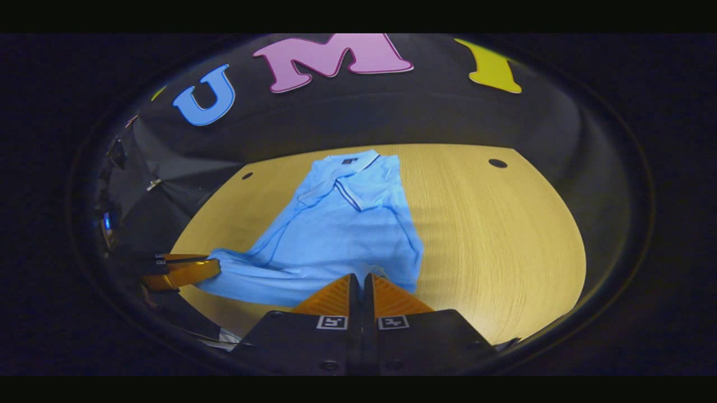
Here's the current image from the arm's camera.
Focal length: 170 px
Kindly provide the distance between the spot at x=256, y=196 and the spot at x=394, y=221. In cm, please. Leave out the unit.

44.4

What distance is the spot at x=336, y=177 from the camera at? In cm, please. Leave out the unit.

42.6

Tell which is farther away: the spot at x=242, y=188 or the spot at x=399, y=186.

spot at x=242, y=188

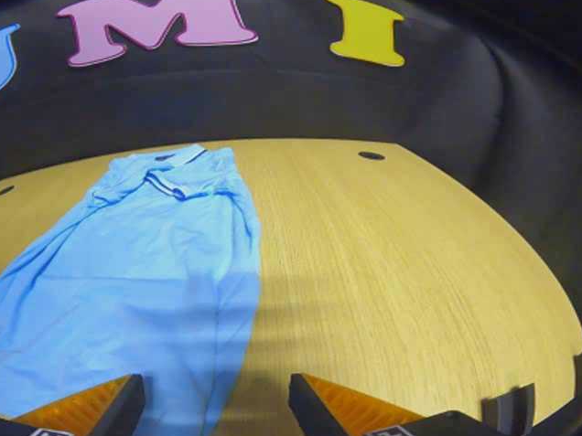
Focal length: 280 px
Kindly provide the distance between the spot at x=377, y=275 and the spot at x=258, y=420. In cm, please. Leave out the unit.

19.6

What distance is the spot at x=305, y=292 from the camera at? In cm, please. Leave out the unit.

24.6

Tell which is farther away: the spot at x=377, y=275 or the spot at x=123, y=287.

spot at x=377, y=275

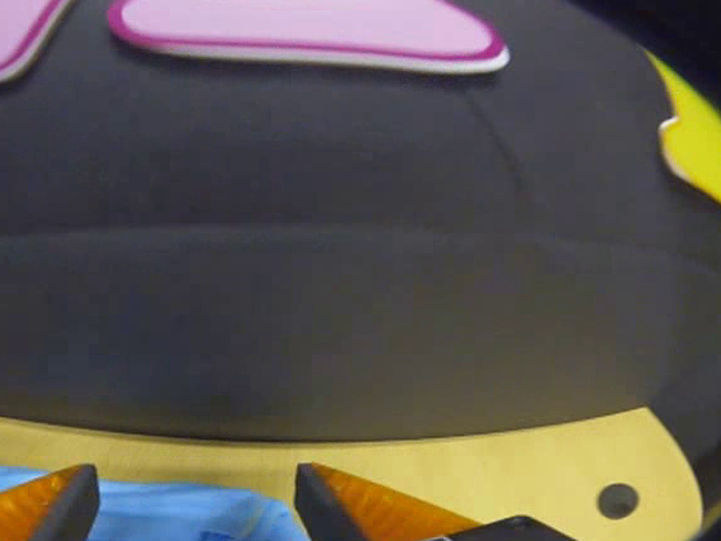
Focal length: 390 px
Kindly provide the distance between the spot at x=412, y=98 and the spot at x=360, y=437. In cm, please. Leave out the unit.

28.7

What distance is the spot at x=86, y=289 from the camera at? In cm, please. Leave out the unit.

16.1

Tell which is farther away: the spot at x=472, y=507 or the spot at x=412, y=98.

spot at x=472, y=507

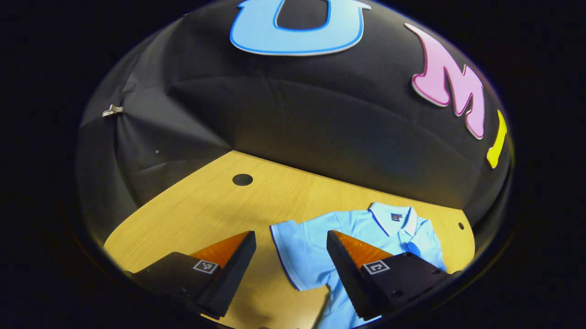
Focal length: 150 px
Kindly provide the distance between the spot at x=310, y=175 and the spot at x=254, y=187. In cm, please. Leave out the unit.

16.4

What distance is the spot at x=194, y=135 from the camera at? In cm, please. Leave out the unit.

38.9

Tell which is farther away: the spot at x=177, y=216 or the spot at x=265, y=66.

spot at x=265, y=66

